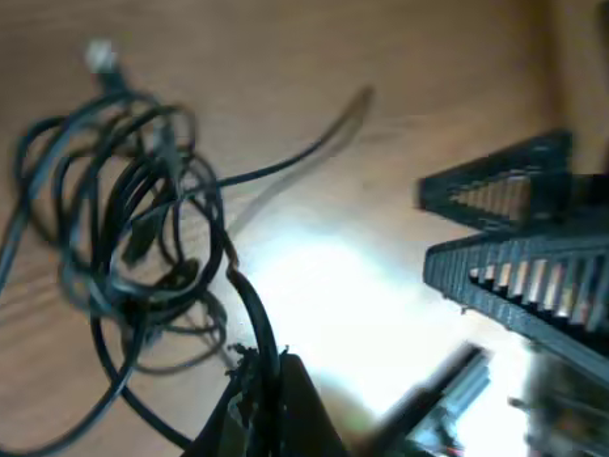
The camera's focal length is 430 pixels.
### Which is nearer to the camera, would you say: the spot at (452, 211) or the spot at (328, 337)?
The spot at (452, 211)

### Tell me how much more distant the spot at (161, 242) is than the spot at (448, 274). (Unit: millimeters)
Approximately 173 millimetres

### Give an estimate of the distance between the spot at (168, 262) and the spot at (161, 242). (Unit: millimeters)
Approximately 17 millimetres

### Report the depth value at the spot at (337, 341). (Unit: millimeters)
Approximately 446 millimetres

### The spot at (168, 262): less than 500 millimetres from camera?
Yes

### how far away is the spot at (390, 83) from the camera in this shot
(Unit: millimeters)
Approximately 466 millimetres

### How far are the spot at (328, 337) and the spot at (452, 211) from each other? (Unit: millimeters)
Approximately 240 millimetres

